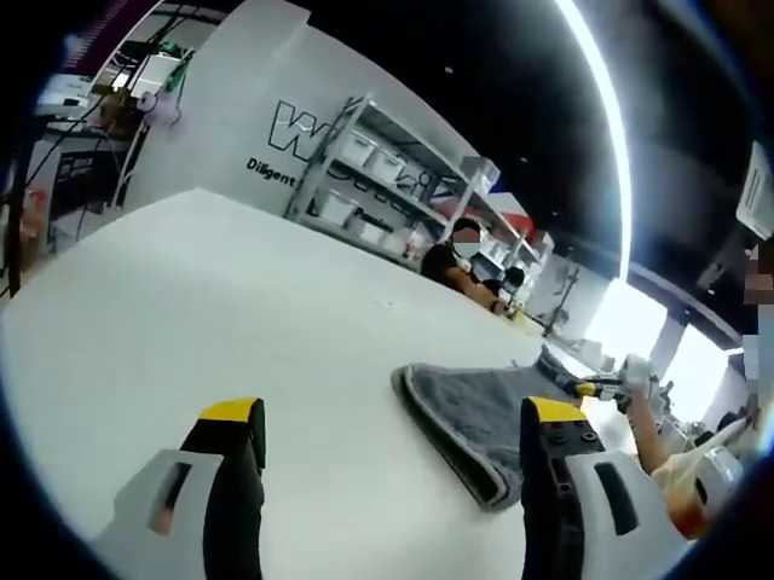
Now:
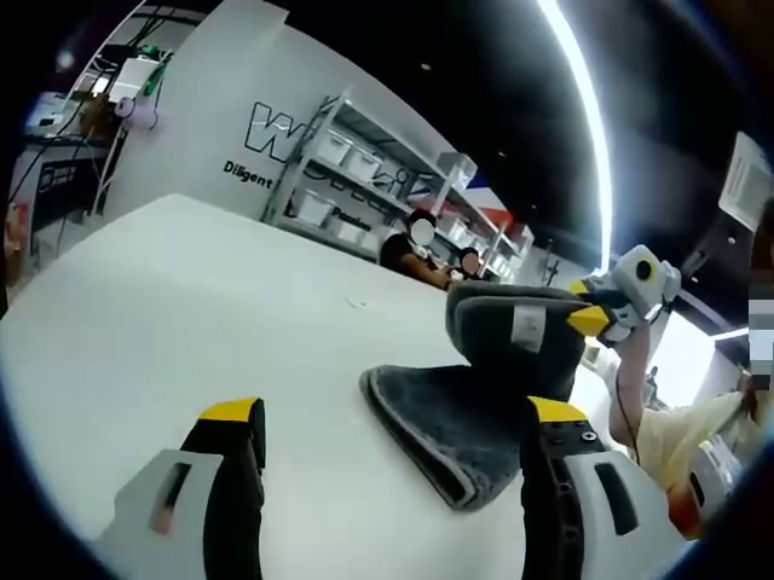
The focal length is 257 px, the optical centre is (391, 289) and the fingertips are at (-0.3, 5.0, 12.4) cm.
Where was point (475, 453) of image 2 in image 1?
[503, 452]
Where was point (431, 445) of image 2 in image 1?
[465, 443]
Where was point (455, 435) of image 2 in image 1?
[486, 434]
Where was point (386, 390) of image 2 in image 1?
[420, 388]
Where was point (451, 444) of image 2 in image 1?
[482, 442]
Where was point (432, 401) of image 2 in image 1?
[464, 400]
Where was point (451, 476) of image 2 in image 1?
[484, 474]
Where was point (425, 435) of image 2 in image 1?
[458, 434]
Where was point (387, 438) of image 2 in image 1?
[419, 435]
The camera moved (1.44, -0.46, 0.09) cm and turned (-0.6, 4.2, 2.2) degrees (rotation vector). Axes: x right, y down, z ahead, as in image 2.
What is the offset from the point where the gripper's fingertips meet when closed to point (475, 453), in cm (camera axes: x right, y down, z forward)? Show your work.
Match in image 1: (503, 452)
Lens distortion: too large to triangulate
Estimated depth ~ 16.1 cm
Right of the camera ~ 6.5 cm
Down from the camera ~ 12.7 cm
Offset = (right, down, depth) - fingertips = (6.5, 12.7, 16.1) - (-0.3, 5.0, 12.4) = (6.8, 7.7, 3.7) cm
Between the fingers? no
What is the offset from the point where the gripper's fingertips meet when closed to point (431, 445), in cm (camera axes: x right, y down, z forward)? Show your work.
Match in image 1: (465, 443)
Lens distortion: too large to triangulate
Estimated depth ~ 15.8 cm
Right of the camera ~ 2.8 cm
Down from the camera ~ 11.1 cm
Offset = (right, down, depth) - fingertips = (2.8, 11.1, 15.8) - (-0.3, 5.0, 12.4) = (3.1, 6.1, 3.4) cm
Between the fingers? no
